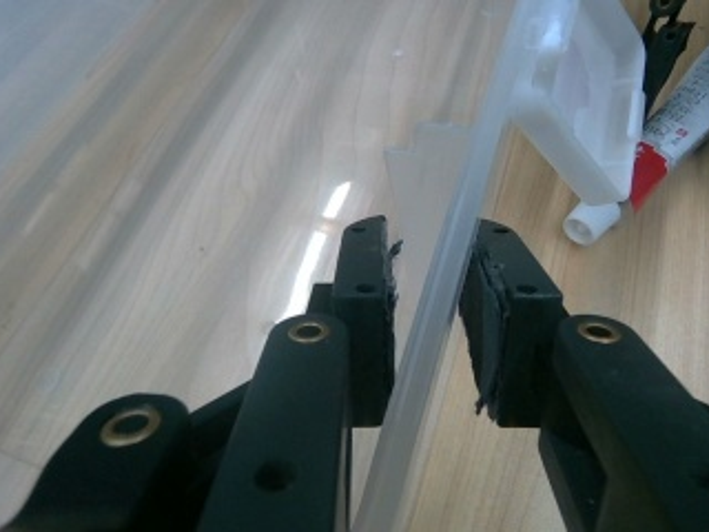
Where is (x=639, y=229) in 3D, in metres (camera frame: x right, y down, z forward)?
(0.113, -0.015, 0.182)

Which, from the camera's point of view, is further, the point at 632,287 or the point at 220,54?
the point at 220,54

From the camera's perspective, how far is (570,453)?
2.76 inches

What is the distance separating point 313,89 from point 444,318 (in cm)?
19.5

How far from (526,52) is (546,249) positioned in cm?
10.7

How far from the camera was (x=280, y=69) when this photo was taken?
264 millimetres

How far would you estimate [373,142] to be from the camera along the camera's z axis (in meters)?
0.228

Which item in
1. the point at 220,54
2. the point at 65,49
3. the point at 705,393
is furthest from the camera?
the point at 65,49

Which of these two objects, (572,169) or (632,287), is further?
(632,287)

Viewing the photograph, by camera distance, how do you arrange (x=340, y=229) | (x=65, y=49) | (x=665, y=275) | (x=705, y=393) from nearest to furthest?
(x=705, y=393) < (x=665, y=275) < (x=340, y=229) < (x=65, y=49)

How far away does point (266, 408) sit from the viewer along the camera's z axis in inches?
2.43

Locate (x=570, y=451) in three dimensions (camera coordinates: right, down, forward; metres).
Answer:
(0.033, 0.028, 0.070)

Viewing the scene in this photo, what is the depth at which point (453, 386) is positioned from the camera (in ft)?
0.544

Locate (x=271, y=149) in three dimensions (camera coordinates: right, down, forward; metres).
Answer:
(-0.040, -0.056, 0.236)

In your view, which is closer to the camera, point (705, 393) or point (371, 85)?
point (705, 393)

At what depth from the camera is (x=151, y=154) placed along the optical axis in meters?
0.248

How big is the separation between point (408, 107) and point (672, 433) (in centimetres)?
20.7

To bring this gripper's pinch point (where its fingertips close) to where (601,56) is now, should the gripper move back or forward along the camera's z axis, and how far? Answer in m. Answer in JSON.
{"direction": "forward", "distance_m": 0.038}

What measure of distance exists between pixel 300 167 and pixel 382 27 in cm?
10.5

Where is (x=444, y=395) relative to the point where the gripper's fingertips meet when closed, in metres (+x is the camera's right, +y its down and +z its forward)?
(0.013, 0.043, 0.054)

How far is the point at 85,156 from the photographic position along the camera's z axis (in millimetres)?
254

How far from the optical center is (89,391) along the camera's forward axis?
0.623 feet

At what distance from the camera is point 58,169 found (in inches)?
9.94

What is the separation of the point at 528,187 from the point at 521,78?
112mm

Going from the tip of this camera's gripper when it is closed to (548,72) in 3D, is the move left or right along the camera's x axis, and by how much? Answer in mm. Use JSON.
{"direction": "right", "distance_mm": 21}

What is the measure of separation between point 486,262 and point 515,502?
96 mm

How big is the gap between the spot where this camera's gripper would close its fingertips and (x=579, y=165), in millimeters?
54
